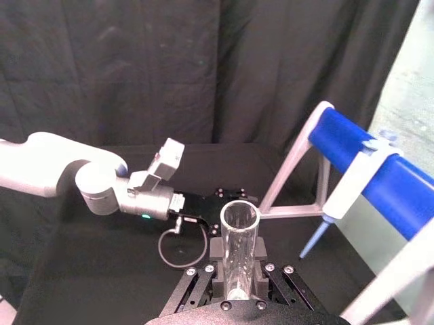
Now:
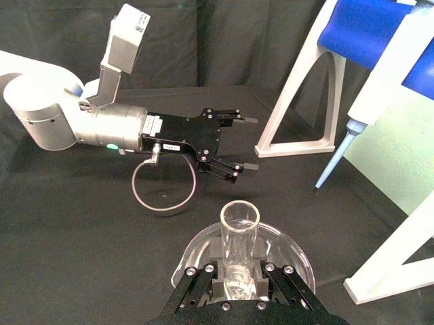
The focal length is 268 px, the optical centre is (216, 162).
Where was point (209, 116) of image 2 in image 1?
[220, 195]
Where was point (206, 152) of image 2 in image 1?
[216, 226]
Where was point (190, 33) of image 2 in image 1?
[208, 102]
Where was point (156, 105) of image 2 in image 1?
hidden
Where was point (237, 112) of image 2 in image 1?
[242, 191]
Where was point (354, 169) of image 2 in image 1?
[340, 234]
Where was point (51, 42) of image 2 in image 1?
[95, 106]
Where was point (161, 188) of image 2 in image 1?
[178, 244]
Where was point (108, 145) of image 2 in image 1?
[143, 215]
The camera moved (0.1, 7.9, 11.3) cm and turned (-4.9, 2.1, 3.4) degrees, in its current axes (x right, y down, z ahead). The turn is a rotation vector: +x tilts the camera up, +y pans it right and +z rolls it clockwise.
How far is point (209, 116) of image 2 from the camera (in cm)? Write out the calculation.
Match in image 1: (220, 195)
Lens distortion: small
Corrected for the turn = (220, 195) rotated by (4.9, -2.1, -3.4) degrees = (211, 172)
Disparity in y = 172 - 116 = 56 px
Pixels from centre = 172 - 162 = 10 px
Depth = (focal length * move down - pixels from centre * move ahead) / disparity = (268 * 7.9 - 10 * 11.3) / 56 = (2117.2 - 113) / 56 = 2004.2 / 56 = 35.8 cm
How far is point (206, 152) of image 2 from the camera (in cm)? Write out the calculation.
Match in image 1: (216, 226)
Lens distortion: small
Corrected for the turn = (216, 226) rotated by (4.9, -2.1, -3.4) degrees = (209, 202)
Disparity in y = 202 - 152 = 50 px
Pixels from centre = 202 - 162 = 40 px
Depth = (focal length * move down - pixels from centre * move ahead) / disparity = (268 * 7.9 - 40 * 11.3) / 50 = (2117.2 - 452) / 50 = 1665.2 / 50 = 33.3 cm
